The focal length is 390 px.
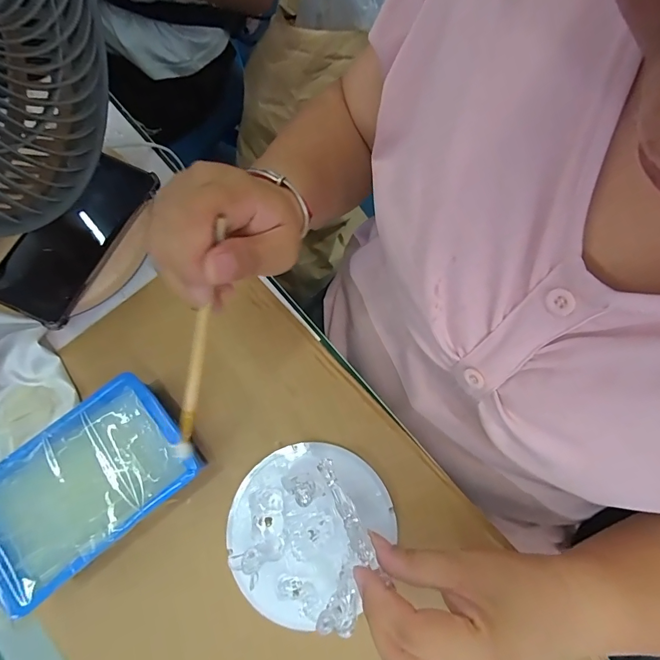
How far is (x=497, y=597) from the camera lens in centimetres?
20.7

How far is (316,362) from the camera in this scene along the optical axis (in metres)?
0.357

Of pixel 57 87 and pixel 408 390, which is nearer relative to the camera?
pixel 57 87

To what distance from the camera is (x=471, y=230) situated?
0.230 metres

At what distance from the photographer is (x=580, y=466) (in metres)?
0.233

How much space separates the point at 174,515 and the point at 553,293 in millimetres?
323

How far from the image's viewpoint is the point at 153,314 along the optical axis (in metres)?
0.354

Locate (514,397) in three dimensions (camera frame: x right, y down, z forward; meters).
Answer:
(0.114, 0.041, 0.243)

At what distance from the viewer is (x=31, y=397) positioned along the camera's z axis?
0.330m

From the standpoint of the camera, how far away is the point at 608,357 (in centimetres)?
19.6

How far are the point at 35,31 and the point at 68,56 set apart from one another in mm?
21

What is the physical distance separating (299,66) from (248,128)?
160 mm

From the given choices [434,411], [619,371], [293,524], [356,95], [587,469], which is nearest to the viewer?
[619,371]

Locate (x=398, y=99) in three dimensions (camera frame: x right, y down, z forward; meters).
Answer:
(0.044, -0.147, 0.252)

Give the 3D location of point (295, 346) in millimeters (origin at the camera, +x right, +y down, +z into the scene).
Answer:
(-31, 15, 356)

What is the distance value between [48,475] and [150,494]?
7.4 cm

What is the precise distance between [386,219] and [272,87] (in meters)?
0.412

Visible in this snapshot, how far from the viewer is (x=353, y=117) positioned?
0.339 m

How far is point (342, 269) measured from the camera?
52.5cm

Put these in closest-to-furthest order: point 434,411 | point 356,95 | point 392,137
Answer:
point 392,137
point 356,95
point 434,411

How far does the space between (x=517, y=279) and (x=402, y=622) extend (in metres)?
0.189

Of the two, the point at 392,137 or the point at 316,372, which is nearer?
the point at 392,137

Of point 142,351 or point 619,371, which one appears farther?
point 142,351
